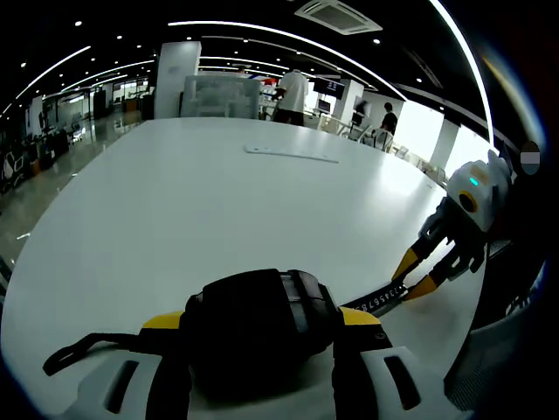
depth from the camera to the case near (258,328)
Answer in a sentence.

Seen from the camera, the case near (258,328) lies at a depth of 0.063 meters.

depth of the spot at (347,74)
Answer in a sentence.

Seen from the camera, the spot at (347,74) lies at a depth of 3.995 meters.

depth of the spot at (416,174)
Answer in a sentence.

Seen from the camera, the spot at (416,174) lies at a depth of 0.823 meters.

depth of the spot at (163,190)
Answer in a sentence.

Seen from the camera, the spot at (163,190) lies at a depth of 0.246 meters.

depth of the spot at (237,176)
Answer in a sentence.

Seen from the camera, the spot at (237,176) lies at a depth of 0.315 meters.

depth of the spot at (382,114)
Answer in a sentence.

Seen from the camera, the spot at (382,114) lies at a depth of 4.300 meters.

